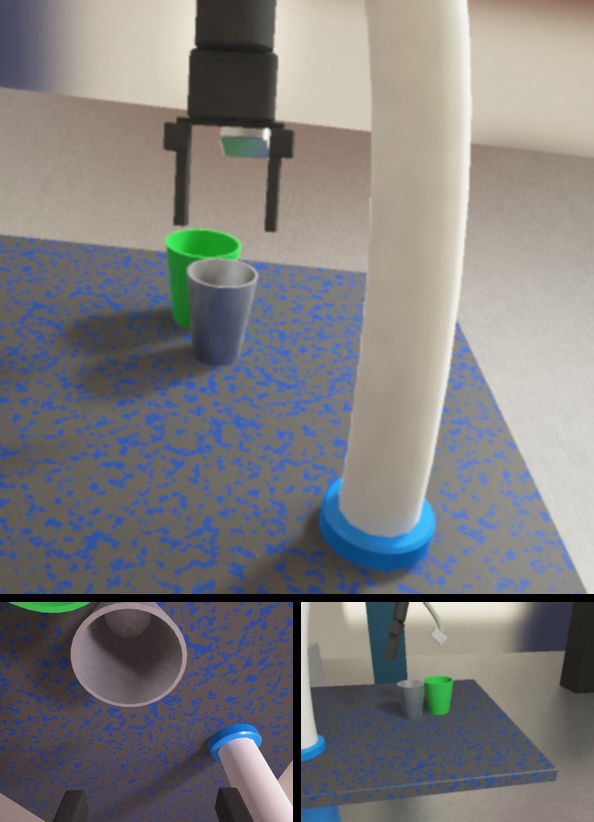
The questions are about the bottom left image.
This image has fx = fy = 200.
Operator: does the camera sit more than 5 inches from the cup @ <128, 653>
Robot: Yes.
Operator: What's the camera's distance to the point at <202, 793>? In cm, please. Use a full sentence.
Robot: Relative to the camera, the point at <202, 793> sits at a depth of 53 centimetres.
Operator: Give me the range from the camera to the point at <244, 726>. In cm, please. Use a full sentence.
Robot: The estimated depth of the point at <244, 726> from the camera is 33 centimetres.
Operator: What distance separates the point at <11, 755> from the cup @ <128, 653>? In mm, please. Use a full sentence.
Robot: The vector from the point at <11, 755> to the cup @ <128, 653> has a length of 297 millimetres.
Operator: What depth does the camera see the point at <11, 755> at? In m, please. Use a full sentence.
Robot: The point at <11, 755> appears at a camera distance of 0.34 metres.
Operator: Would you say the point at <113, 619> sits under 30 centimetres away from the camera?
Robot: Yes.
